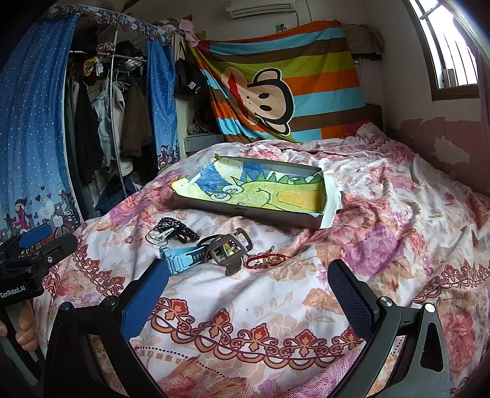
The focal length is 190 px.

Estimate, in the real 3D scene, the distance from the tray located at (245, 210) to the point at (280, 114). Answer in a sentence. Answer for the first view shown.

They're about 149.0 centimetres apart.

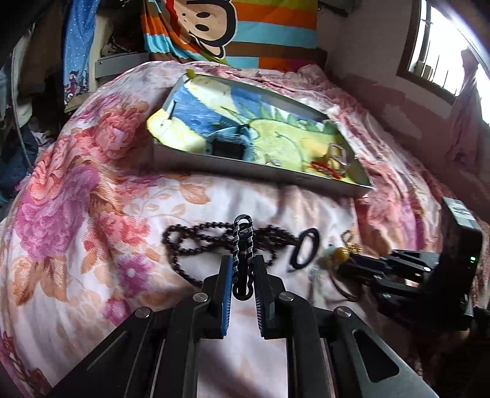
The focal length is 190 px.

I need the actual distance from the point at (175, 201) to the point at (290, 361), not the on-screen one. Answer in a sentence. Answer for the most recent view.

I get 15.8 centimetres.

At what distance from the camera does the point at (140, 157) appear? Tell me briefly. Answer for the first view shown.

122.1 centimetres.

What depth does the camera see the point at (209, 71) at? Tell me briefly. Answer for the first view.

Looks like 133.3 centimetres.

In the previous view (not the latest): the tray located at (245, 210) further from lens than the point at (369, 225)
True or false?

True.

